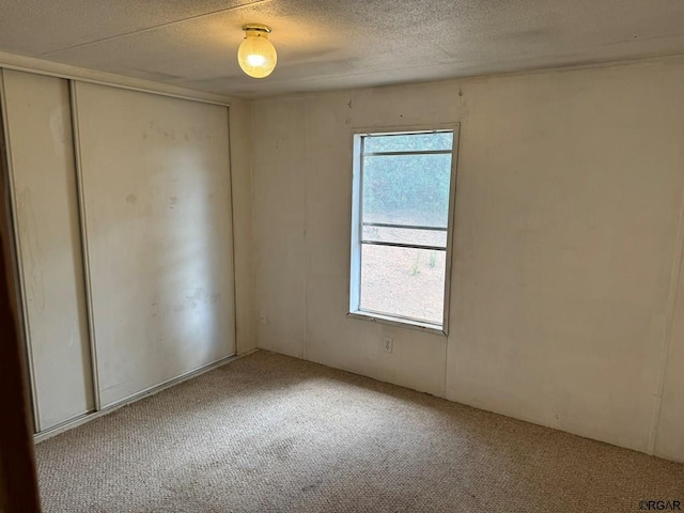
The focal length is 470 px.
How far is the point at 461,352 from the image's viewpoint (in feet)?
10.6

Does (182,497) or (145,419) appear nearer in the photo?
(182,497)

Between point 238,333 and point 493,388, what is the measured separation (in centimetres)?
217

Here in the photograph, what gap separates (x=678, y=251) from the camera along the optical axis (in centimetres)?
250

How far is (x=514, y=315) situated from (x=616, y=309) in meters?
0.57

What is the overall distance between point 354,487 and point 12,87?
9.19 ft

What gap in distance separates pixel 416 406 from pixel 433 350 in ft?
1.36

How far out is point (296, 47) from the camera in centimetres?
231

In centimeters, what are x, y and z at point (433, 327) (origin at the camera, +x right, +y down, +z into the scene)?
(66, 51, 335)

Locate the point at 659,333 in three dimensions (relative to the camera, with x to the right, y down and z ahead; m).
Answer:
(1.77, 0.43, 2.59)

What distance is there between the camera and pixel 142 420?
2996 millimetres

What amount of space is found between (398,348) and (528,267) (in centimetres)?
114

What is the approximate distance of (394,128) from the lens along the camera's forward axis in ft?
10.8

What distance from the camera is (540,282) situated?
114 inches

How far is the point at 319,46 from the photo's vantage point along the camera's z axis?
2287 mm

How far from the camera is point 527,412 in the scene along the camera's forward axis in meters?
3.04

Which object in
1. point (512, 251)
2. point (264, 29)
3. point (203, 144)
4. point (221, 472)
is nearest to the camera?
point (264, 29)

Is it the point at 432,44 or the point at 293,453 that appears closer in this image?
the point at 432,44

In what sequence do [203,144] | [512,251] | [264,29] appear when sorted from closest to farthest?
[264,29] → [512,251] → [203,144]

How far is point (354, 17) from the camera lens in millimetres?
1870

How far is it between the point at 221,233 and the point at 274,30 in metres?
2.10

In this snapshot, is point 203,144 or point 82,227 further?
point 203,144

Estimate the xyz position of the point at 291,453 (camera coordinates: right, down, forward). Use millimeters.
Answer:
(-290, 1128, 2660)
